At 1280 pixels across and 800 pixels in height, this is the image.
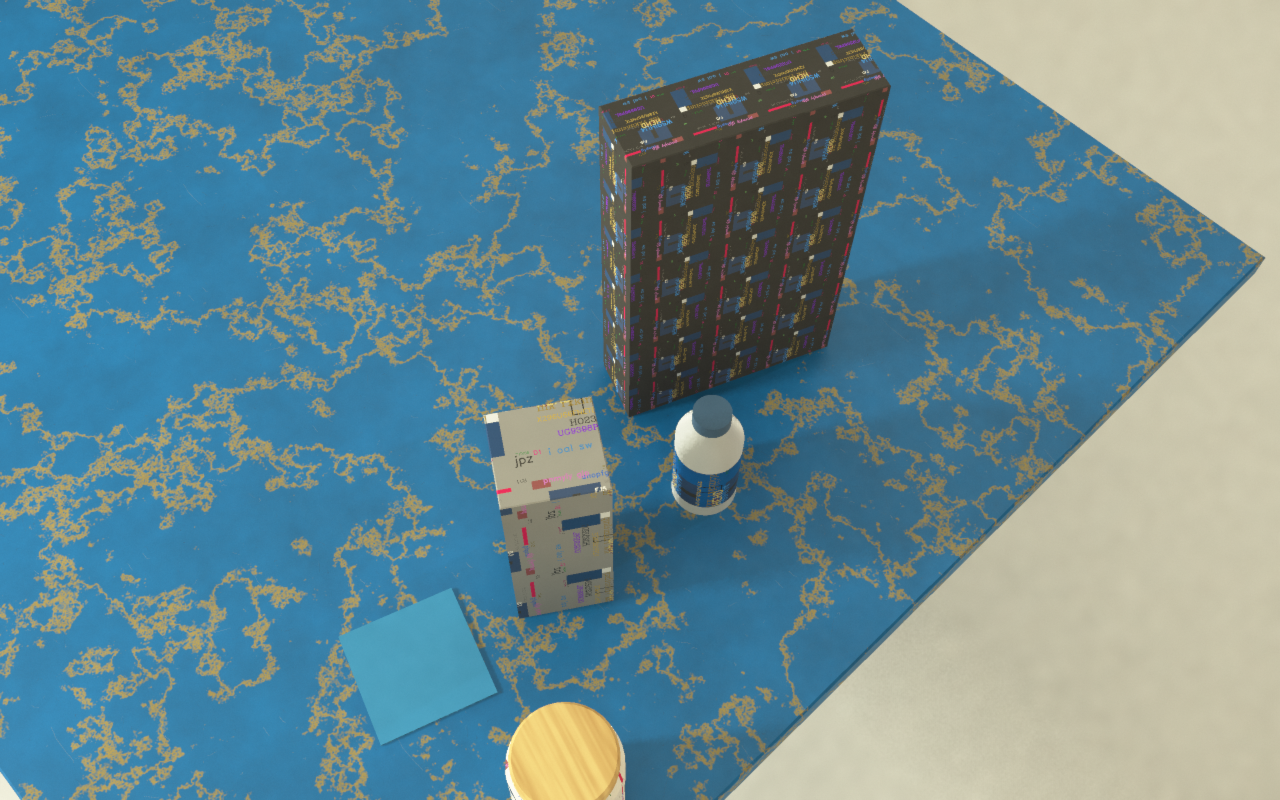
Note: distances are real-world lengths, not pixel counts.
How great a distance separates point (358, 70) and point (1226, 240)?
33.09 inches

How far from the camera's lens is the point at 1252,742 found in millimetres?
1707

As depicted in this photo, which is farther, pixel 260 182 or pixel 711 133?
pixel 260 182

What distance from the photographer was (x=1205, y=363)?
198.6cm

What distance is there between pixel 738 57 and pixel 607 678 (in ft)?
2.14

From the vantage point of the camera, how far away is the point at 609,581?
1035 millimetres

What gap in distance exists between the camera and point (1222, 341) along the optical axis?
2006mm

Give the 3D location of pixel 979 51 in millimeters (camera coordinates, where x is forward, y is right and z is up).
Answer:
(2289, 569, 584)

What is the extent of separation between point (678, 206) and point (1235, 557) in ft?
4.07

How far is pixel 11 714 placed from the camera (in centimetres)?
102.0

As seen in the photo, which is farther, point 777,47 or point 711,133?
point 777,47

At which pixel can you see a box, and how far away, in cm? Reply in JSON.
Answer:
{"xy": [554, 504], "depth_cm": 90.2}

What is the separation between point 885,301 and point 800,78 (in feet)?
1.14

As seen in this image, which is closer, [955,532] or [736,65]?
[736,65]

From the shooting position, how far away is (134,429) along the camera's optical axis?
1142 millimetres

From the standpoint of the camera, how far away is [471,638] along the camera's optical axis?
1052 millimetres

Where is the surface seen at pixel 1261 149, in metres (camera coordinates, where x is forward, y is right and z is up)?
(2.190, 0.997, 0.402)

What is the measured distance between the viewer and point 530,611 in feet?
3.46
